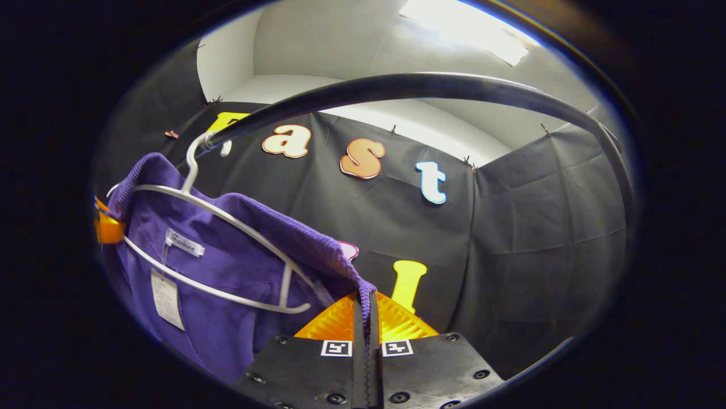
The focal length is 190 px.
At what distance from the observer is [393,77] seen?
0.064 meters

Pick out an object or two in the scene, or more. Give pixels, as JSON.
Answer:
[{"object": "bright ceiling light", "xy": [464, 28]}]

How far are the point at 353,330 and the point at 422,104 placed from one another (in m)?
2.163

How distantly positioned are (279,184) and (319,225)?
0.252 m

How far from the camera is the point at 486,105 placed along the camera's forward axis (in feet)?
4.538

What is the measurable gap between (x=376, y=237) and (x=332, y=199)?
24.3cm

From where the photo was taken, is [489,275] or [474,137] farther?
[474,137]

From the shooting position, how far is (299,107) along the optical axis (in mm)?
83

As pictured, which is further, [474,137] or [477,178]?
[474,137]

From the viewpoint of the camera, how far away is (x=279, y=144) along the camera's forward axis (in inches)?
28.63

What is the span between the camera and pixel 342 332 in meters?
0.077

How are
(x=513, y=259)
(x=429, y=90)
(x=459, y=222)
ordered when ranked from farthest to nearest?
(x=459, y=222)
(x=513, y=259)
(x=429, y=90)

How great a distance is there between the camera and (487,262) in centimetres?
70.7

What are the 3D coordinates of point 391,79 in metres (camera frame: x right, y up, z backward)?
(0.013, 0.070, -0.065)

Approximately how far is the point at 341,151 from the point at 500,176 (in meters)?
0.921

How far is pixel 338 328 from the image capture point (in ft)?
0.265

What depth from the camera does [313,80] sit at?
56.44 inches

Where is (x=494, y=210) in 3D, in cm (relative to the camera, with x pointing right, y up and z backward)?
(71.5, -0.9, -80.9)
